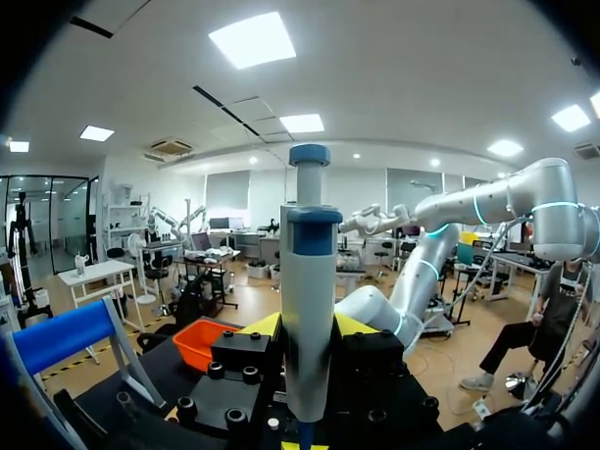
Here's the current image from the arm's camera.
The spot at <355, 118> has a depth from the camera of 2.6 meters.
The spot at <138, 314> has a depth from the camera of 1.5 meters.
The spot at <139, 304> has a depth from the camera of 2.1 meters.
